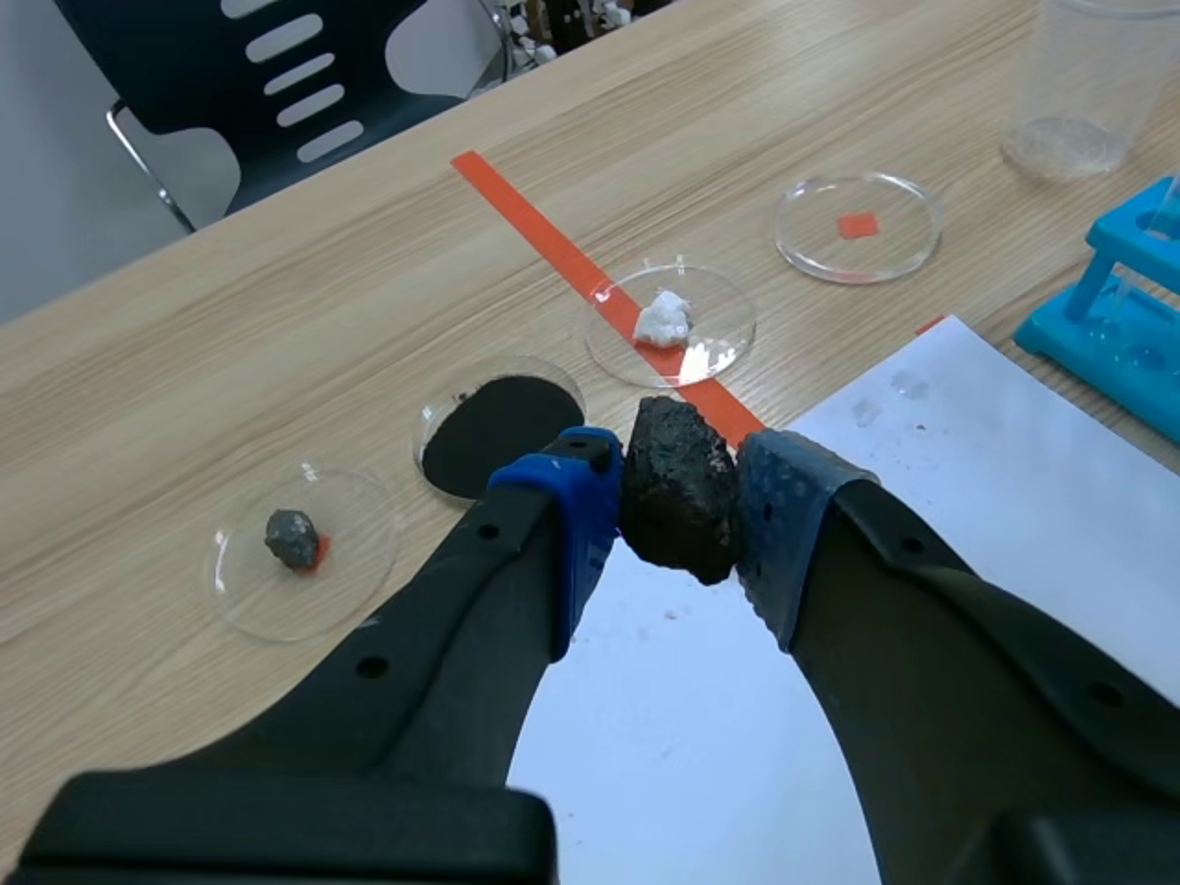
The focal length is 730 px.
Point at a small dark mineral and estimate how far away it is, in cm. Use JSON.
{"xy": [677, 502], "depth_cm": 13.7}
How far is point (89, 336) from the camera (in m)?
0.43
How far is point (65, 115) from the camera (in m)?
0.80
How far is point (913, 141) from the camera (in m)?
0.44
